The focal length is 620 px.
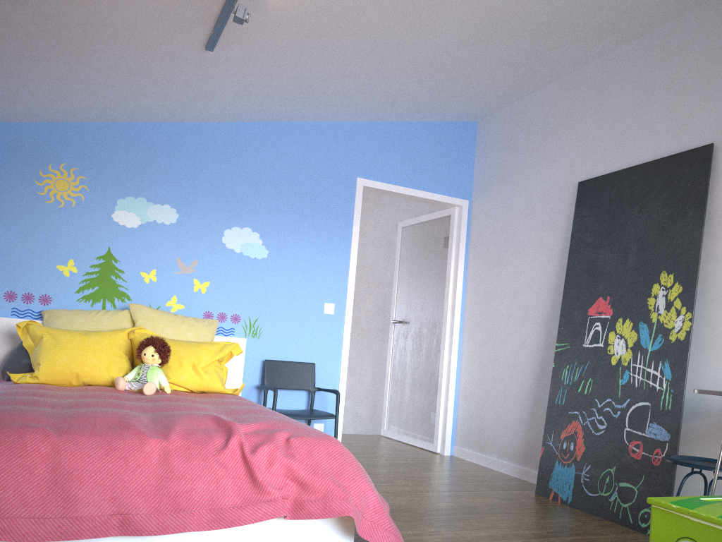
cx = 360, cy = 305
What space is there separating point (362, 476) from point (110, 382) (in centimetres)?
171

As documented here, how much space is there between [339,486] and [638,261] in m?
2.23

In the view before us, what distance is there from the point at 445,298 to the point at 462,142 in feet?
4.32

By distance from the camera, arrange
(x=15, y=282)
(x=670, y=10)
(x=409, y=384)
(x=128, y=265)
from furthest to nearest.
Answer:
(x=409, y=384), (x=128, y=265), (x=15, y=282), (x=670, y=10)

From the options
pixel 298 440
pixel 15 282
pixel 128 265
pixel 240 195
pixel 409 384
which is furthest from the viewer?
pixel 409 384

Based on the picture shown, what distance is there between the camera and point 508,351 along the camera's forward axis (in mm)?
4626

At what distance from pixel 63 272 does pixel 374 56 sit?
93.0 inches

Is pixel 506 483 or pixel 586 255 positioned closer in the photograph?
pixel 586 255

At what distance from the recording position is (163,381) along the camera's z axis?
341 cm

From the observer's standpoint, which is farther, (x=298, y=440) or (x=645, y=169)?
(x=645, y=169)

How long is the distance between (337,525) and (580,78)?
11.1 ft

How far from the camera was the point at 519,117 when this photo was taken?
4.82m

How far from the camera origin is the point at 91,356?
3408mm

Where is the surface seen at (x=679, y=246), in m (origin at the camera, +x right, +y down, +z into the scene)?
(1.67, -0.31, 3.28)

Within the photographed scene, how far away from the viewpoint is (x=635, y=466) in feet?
10.7

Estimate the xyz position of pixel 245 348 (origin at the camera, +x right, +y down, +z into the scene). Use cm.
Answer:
(-82, 31, 446)

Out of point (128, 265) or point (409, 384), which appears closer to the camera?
point (128, 265)

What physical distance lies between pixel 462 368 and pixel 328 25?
2981 millimetres

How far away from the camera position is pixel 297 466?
2308 millimetres

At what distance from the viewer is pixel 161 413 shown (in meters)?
2.58

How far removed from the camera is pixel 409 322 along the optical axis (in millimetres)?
5762

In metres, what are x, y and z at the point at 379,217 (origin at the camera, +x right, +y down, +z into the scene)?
(0.21, -0.98, 6.96)

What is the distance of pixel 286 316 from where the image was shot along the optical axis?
4592mm
